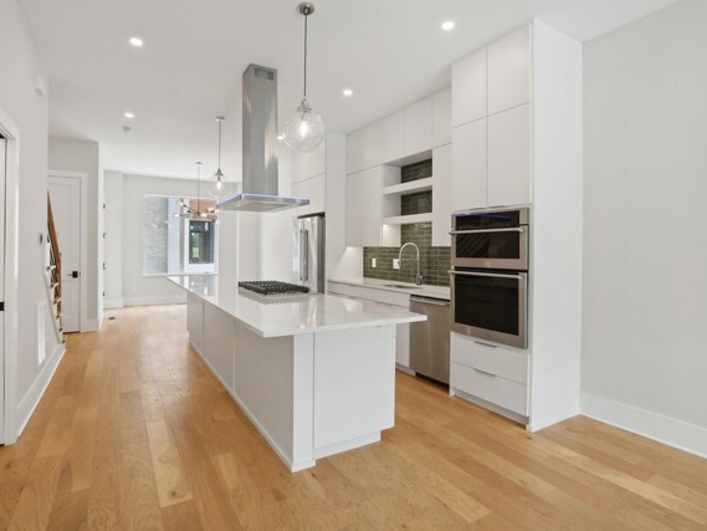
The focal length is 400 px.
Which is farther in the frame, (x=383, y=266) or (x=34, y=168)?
(x=383, y=266)

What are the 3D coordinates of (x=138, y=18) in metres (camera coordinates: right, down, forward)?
(-1.50, -1.73, 2.73)

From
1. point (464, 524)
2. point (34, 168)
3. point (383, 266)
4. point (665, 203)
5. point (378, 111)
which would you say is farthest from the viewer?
point (383, 266)

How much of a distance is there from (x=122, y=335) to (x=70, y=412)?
2.87m

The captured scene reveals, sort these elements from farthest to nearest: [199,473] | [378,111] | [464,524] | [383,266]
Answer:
1. [383,266]
2. [378,111]
3. [199,473]
4. [464,524]

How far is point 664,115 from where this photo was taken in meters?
2.64

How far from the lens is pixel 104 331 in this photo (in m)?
5.81

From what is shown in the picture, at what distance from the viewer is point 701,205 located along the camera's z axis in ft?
8.15

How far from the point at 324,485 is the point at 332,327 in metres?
0.86

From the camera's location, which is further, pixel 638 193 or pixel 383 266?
pixel 383 266

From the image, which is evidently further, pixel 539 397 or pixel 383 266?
pixel 383 266

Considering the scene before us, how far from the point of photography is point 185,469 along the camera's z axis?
7.24ft

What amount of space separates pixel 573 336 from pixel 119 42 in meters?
4.18

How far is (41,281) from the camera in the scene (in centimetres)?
350

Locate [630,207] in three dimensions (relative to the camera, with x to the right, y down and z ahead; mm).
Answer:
(1926, -406, 2800)

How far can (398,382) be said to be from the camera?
12.4 feet

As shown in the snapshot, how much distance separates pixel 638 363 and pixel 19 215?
4.43 metres

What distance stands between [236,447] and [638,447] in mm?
2552

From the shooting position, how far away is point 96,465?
2.22 m

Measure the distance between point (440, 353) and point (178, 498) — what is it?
2.35 meters

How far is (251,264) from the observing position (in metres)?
8.93

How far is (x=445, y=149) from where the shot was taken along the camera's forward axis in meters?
3.77

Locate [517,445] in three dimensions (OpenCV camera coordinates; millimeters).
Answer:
(1050, 1155, 2561)
